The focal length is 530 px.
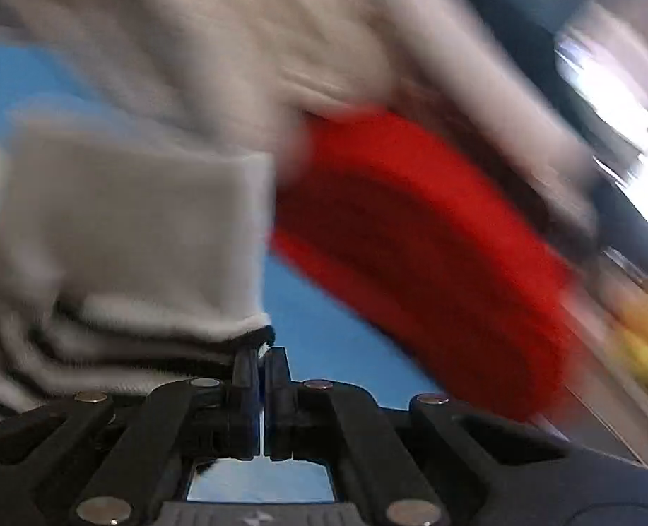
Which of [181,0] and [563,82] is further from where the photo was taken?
[563,82]

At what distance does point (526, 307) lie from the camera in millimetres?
700

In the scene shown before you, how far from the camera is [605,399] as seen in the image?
1.264 metres

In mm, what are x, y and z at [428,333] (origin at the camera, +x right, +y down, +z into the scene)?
(156, 105, 773)

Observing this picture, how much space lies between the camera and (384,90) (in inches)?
29.58

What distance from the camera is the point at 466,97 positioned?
2.438 feet

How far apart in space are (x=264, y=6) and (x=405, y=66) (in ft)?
0.743

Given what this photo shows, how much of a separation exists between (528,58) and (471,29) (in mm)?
131

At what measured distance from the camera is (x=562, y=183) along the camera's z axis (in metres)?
0.752

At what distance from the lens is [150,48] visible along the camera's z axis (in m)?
0.696

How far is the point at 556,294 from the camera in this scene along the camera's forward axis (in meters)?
0.732

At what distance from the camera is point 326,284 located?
0.754 m

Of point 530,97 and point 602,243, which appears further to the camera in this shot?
point 602,243

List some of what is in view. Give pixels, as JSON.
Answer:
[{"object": "striped sleeve cuff", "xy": [107, 323]}]

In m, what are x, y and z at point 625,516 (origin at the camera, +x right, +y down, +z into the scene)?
(0.041, 0.034, 0.056)

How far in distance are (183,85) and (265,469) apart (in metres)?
0.526

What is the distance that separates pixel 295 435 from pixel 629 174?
2.218 m

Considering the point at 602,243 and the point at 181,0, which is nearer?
the point at 181,0
